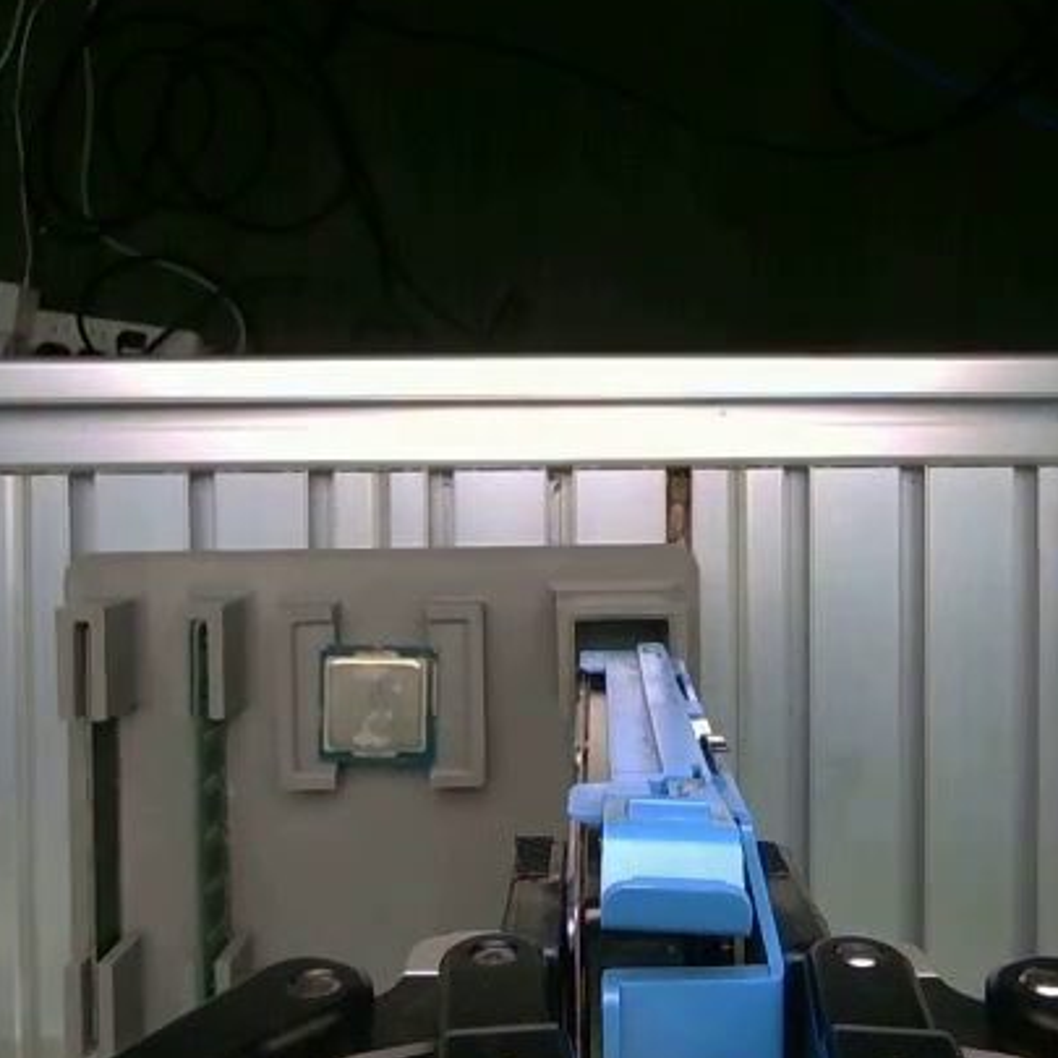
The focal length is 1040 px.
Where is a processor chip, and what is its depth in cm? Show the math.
Pixel: (377, 688)
Opposite edges: (378, 649), (378, 761)
Apparent span = 761 − 649 = 112 px
Actual span ≈ 3.6 cm
Depth = focal length × actual span / apparent span = 1040 × 3.6 / 112 = 33.4 cm
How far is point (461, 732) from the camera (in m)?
0.328
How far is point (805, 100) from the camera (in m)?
1.179
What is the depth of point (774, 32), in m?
1.176
